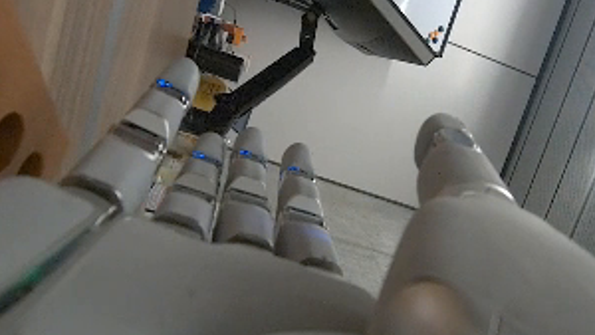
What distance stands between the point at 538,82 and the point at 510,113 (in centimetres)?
21.6

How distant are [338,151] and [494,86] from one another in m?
0.92

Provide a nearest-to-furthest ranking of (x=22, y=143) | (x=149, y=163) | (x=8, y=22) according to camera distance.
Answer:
(x=149, y=163)
(x=8, y=22)
(x=22, y=143)

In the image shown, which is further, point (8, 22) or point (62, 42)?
point (62, 42)

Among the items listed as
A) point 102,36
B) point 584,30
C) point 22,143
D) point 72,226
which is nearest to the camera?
point 72,226

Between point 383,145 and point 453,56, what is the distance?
574mm

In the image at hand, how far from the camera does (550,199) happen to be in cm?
199.4

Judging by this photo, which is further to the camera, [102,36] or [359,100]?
[359,100]

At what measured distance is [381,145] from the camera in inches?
93.11

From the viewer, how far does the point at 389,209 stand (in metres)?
2.33

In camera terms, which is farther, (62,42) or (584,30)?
(584,30)

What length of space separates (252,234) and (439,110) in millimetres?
2344

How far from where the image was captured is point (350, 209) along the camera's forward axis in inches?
83.24

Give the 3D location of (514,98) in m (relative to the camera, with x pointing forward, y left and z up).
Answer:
(2.293, -1.201, 0.355)

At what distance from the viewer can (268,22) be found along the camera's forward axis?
2117mm

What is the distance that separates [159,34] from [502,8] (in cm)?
222.0

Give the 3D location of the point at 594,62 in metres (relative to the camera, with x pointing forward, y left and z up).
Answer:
(1.903, -1.388, 0.454)

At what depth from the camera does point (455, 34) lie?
2218mm

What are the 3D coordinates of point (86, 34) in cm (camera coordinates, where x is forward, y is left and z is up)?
(28.5, 13.0, 7.8)

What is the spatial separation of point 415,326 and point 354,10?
2.531ft

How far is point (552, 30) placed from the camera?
2.21m

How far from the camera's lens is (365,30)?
2.633ft

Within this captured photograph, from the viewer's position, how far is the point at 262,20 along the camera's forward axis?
2115 millimetres
